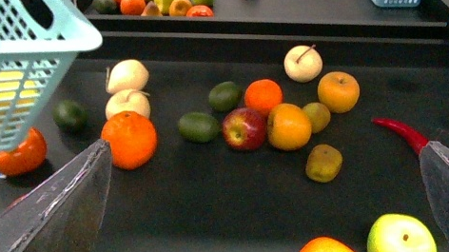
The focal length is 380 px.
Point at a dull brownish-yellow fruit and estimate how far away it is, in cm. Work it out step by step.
Pixel: (324, 163)
Edges: (315, 182), (332, 147)
Apparent size = √((332 − 315)² + (182 − 147)²) = 39 px
Real size ≈ 6.7 cm
Depth = focal length × real size / apparent size = 380 × 6.7 / 39 = 65.3 cm
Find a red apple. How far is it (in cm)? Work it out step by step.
Pixel: (244, 129)
Edges: (222, 129), (265, 129)
Apparent size = 265 − 222 = 43 px
Real size ≈ 8.0 cm
Depth = focal length × real size / apparent size = 380 × 8.0 / 43 = 70.7 cm
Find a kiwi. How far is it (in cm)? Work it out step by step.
Pixel: (315, 116)
Edges: (312, 102), (324, 127)
Apparent size = √((324 − 312)² + (127 − 102)²) = 28 px
Real size ≈ 5.5 cm
Depth = focal length × real size / apparent size = 380 × 5.5 / 28 = 74.6 cm
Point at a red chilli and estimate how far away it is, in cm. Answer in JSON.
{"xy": [412, 135], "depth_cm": 72.2}
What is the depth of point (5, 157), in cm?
62.2
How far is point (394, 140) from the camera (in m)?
0.733
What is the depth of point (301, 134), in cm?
68.4
